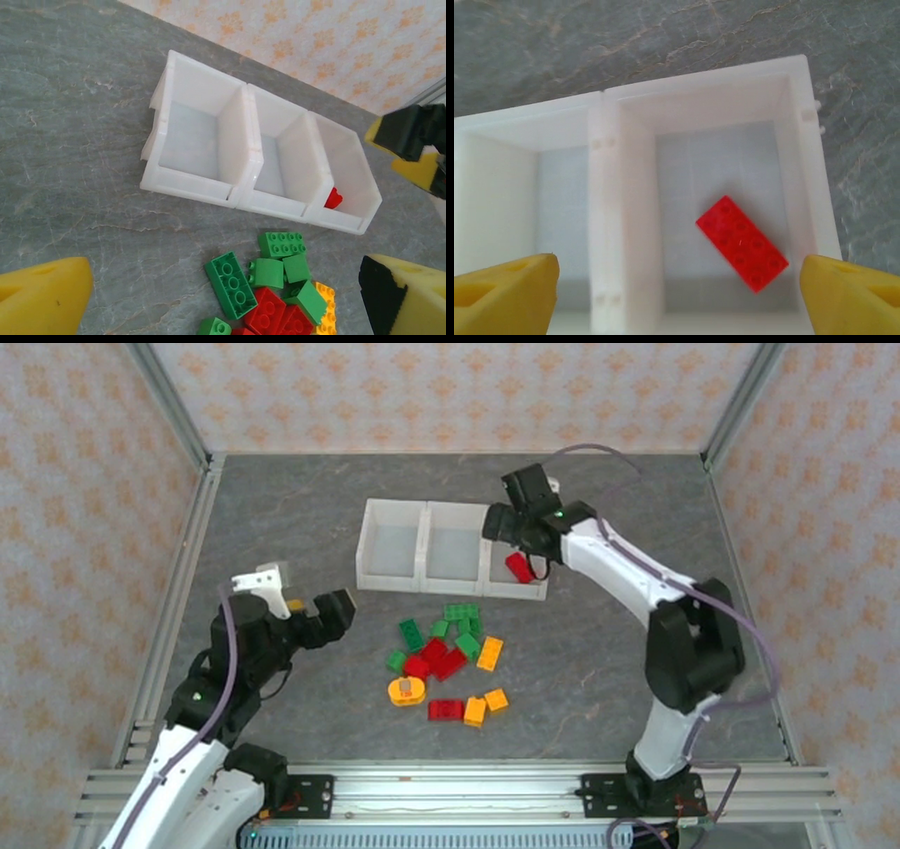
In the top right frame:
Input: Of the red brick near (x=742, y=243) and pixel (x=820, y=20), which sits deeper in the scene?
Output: I think pixel (x=820, y=20).
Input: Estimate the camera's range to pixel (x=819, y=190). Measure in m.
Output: Approximately 0.134 metres.
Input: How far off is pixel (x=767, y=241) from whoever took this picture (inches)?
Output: Somewhere near 7.4 inches.
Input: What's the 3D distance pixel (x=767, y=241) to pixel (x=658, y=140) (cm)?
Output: ~11.6 centimetres
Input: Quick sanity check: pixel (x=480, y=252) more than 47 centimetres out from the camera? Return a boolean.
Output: False
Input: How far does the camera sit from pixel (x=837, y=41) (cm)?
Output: Its depth is about 22.0 centimetres.
